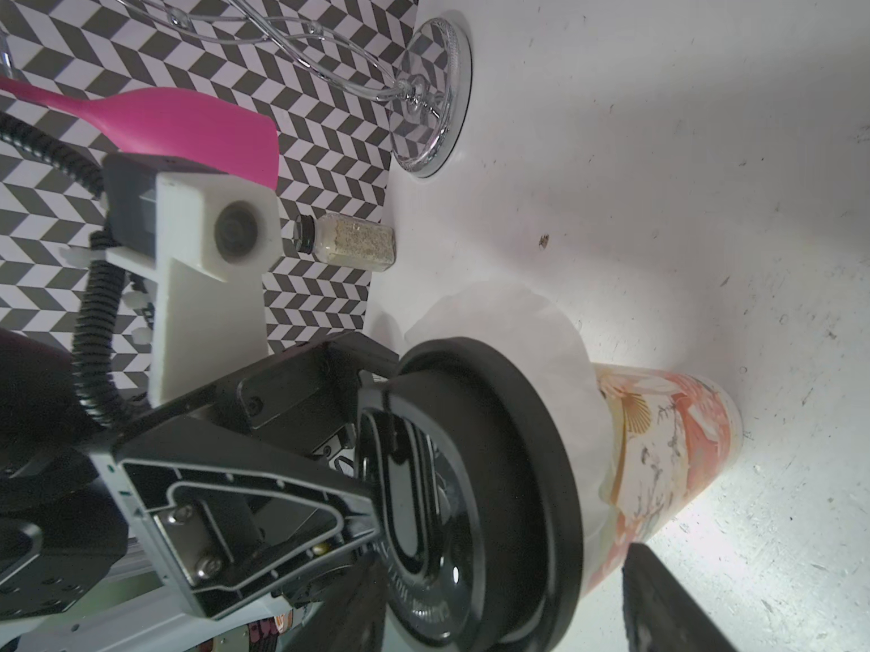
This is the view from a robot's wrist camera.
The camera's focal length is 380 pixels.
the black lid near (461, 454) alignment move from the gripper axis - 0.2 cm to the left, 3.1 cm up.
